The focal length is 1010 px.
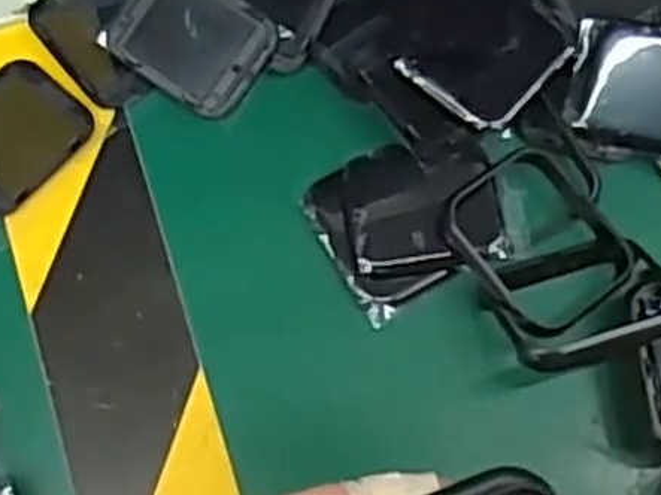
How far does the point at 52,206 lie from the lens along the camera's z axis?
26.7 centimetres

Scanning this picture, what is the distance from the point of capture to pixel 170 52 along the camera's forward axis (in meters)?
0.278

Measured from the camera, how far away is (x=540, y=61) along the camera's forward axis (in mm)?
276

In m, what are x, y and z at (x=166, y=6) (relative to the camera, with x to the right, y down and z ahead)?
(-0.045, -0.066, 0.278)

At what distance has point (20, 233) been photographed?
265 mm

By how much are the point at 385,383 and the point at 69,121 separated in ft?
0.361

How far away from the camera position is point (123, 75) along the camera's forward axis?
278 mm

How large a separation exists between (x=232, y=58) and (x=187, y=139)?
0.026 m

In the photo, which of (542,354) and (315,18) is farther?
(315,18)

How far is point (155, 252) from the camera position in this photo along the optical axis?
0.868 feet

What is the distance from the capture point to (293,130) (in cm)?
27.6

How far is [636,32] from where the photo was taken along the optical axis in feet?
0.885

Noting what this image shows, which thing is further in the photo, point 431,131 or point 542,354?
point 431,131

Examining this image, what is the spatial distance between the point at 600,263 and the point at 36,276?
14.7 cm

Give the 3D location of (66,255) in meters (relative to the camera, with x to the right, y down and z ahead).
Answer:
(-0.070, 0.002, 0.265)

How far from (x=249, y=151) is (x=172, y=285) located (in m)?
0.042

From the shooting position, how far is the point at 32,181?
0.267 meters

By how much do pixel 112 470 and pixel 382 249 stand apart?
87mm

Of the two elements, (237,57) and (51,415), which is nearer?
(51,415)

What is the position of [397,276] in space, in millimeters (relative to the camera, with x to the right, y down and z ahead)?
(17, 7, 260)

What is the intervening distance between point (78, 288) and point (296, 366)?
0.198 ft
